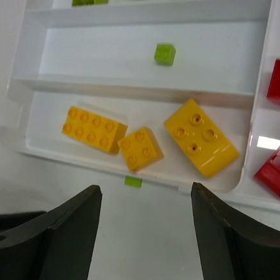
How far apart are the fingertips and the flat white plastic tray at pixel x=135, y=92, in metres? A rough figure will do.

About 0.13 metres from the flat white plastic tray at pixel x=135, y=92.

